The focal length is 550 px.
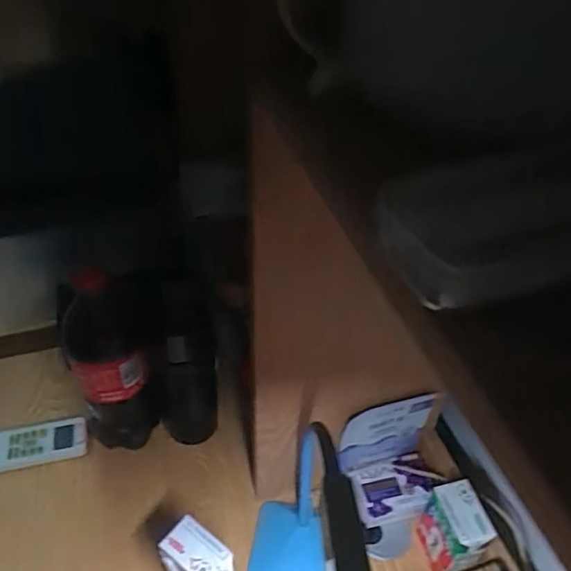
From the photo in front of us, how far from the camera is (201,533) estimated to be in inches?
21.74

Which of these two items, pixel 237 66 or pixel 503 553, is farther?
pixel 503 553

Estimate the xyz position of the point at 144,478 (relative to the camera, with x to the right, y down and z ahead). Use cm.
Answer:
(-18.3, 25.0, 71.5)

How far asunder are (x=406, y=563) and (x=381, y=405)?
19.8 centimetres

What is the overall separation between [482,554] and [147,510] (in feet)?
1.298

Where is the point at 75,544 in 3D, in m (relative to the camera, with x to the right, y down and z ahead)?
(-0.255, 0.314, 0.670)

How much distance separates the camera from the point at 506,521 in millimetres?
623

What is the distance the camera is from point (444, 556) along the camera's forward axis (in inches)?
23.79

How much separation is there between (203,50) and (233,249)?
1.607 feet

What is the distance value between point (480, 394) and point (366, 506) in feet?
1.750

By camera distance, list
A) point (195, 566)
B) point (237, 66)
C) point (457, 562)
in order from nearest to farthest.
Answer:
point (237, 66) → point (195, 566) → point (457, 562)

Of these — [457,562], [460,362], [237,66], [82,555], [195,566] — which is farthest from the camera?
[82,555]

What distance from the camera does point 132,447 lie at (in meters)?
0.731

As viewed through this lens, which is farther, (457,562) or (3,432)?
(3,432)

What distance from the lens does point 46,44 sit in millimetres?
743

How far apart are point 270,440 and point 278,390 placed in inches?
3.19

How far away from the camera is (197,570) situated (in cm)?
53.3

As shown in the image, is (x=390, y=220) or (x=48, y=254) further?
(x=48, y=254)

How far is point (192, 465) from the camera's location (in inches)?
28.63

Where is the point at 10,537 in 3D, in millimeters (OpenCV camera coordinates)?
(-333, 304, 667)

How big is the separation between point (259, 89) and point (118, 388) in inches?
15.44

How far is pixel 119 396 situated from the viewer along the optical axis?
0.645 meters

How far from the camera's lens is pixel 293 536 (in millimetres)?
633
